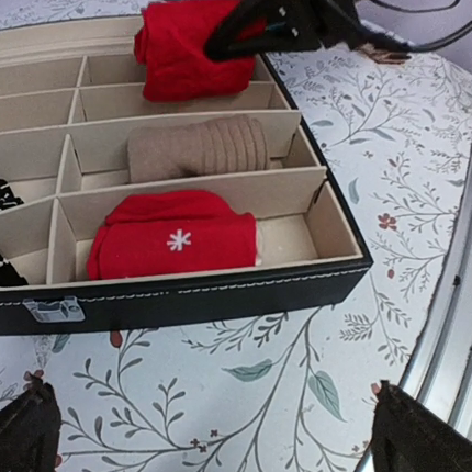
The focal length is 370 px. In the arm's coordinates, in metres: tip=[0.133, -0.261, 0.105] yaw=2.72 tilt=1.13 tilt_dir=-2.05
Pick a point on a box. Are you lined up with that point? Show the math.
Box: pixel (34, 107)
Going straight down, the gripper lands at: (192, 442)
Gap right in the image ≈ -0.138 m
Gap up in the image ≈ 0.223 m
Image right, in the arm's axes = (cos(yaw), sin(yaw)) = (cos(2.72), sin(2.72)) = (-0.912, 0.409)
Image up, in the arm's axes = (-sin(yaw), cos(yaw)) = (-0.409, -0.912)
Move = gap right × image right + gap up × image up = -0.138 × (-0.912, 0.409) + 0.223 × (-0.409, -0.912) = (0.035, -0.260) m
New position = tip + move = (0.133, -0.261) + (0.035, -0.260) = (0.168, -0.521) m
Distance to move = √(0.035² + (-0.260)²) = 0.262 m
Lined up (within 0.02 m)? 0.262 ≥ 0.02, so no
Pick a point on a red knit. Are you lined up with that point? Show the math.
Red knit: pixel (178, 29)
Going straight down, the gripper lands at: (192, 442)
Gap right in the image ≈ -0.024 m
Gap up in the image ≈ 0.214 m
Image right, in the arm's axes = (cos(yaw), sin(yaw)) = (cos(2.72), sin(2.72)) = (-0.912, 0.409)
Image up, in the arm's axes = (-sin(yaw), cos(yaw)) = (-0.409, -0.912)
Move = gap right × image right + gap up × image up = -0.024 × (-0.912, 0.409) + 0.214 × (-0.409, -0.912) = (-0.066, -0.205) m
New position = tip + move = (0.133, -0.261) + (-0.066, -0.205) = (0.067, -0.466) m
Distance to move = √((-0.066)² + (-0.205)²) = 0.215 m
Lined up (within 0.02 m)? 0.215 ≥ 0.02, so no
